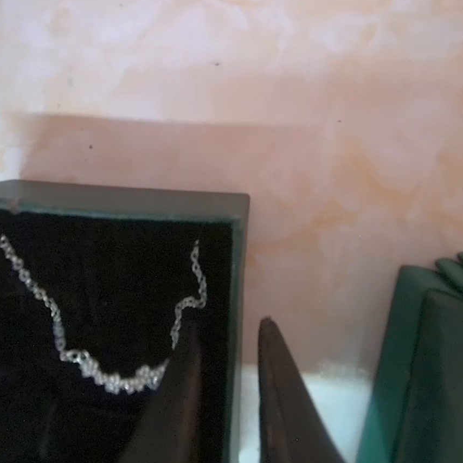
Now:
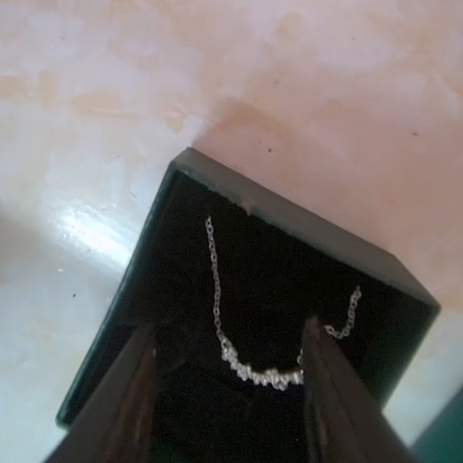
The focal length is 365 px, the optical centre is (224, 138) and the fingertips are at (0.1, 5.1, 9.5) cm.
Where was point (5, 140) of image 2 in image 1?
out of view
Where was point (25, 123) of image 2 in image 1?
out of view
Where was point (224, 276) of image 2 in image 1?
[53, 290]
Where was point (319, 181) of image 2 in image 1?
[148, 154]
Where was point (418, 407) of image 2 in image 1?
[355, 350]
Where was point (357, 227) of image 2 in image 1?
[203, 183]
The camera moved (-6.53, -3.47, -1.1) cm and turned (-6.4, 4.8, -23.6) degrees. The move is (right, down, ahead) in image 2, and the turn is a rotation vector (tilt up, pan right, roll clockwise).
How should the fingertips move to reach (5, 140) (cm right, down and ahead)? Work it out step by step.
Match in image 1: out of view, so can't triangulate
Estimated depth ≈ 13.2 cm
Right of the camera = (x - centre x) × depth / focal length = (5 - 224) × 13.2 / 365 = -7.9 cm
Down from the camera = (y - centre y) × depth / focal length = (140 - 138) × 13.2 / 365 = 0.1 cm
From the fingertips = (right, down, depth) - fingertips = (-7.9, 0.1, 13.2) - (0.1, 5.1, 9.5) = (-8.0, -5.0, 3.7) cm
Would the fingertips close on that exact spot? no
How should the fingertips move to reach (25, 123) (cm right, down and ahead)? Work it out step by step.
Match in image 1: out of view, so can't triangulate
Estimated depth ≈ 13.1 cm
Right of the camera = (x - centre x) × depth / focal length = (25 - 224) × 13.1 / 365 = -7.1 cm
Down from the camera = (y - centre y) × depth / focal length = (123 - 138) × 13.1 / 365 = -0.5 cm
From the fingertips = (right, down, depth) - fingertips = (-7.1, -0.5, 13.1) - (0.1, 5.1, 9.5) = (-7.2, -5.6, 3.6) cm
Would the fingertips close on that exact spot? no
